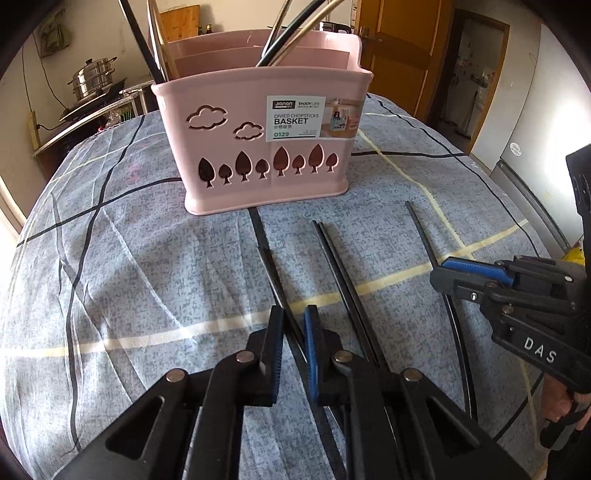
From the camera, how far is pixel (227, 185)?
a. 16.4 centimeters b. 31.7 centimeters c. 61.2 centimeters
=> a
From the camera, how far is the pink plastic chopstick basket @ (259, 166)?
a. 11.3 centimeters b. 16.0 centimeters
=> b
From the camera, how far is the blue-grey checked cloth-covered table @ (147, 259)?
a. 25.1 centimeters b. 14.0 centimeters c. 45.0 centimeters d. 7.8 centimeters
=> b
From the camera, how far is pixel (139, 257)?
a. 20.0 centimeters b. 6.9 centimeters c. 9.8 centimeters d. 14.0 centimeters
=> d
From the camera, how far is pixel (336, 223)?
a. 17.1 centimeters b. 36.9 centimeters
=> a
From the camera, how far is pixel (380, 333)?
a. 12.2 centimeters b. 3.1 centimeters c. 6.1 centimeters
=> a
